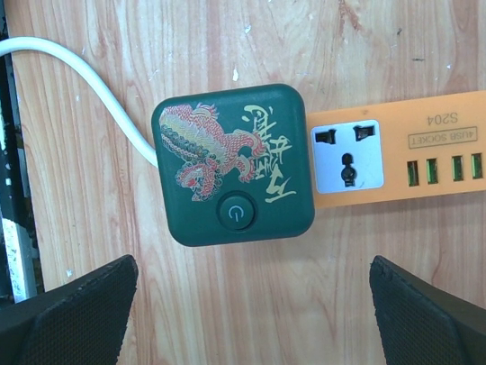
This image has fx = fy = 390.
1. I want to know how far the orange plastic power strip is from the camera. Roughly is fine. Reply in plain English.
The distance from the camera to the orange plastic power strip is 19 cm.
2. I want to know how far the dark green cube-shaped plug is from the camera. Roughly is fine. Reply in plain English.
The distance from the camera to the dark green cube-shaped plug is 14 cm.
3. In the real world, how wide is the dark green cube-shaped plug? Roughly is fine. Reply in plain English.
The dark green cube-shaped plug measures 5 cm across.
